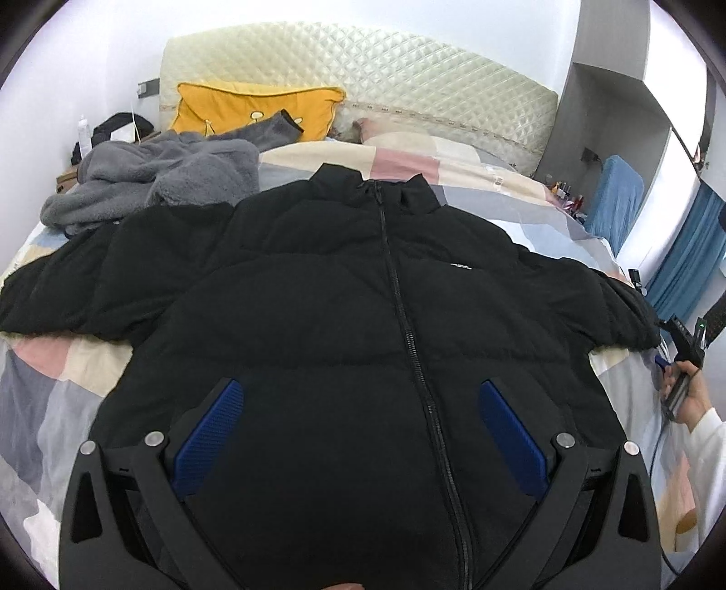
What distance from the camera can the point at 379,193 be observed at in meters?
0.420

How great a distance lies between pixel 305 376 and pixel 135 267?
242 millimetres

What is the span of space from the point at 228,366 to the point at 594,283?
0.526m

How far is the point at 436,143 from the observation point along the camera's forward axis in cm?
79.8

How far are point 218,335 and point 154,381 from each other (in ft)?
0.243

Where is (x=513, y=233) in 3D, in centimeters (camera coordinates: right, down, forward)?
(33.9, -14.5, 53.6)

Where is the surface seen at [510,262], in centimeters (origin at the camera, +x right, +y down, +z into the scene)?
(23.1, -5.6, 38.3)

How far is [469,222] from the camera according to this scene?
0.412m

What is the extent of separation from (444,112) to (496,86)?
281 mm

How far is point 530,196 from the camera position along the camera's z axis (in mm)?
740

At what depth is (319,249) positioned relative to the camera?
0.334m

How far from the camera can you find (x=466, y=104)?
0.867 m

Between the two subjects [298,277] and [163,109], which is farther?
[163,109]

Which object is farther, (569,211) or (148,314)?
(569,211)

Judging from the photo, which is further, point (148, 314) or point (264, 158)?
point (264, 158)

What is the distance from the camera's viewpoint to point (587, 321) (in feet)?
1.023

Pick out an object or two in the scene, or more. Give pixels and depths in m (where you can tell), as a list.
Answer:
- bed (59, 377)
- jacket (345, 291): 0.282 m

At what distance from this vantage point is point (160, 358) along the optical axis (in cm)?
20.1
